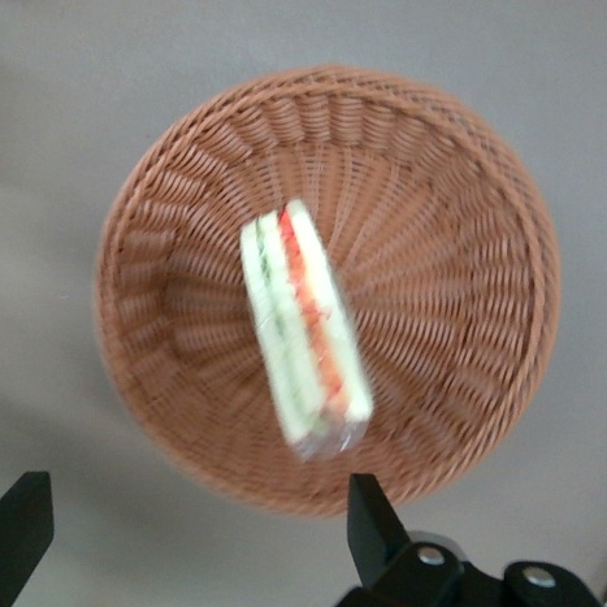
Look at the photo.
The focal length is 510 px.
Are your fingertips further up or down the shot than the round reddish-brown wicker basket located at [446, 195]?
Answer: Down.
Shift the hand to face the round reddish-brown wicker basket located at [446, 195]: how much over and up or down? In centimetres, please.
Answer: Right: 14.8 centimeters, then up: 10.4 centimeters.
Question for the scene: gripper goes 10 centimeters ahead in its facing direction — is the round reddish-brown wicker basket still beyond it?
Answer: Yes.
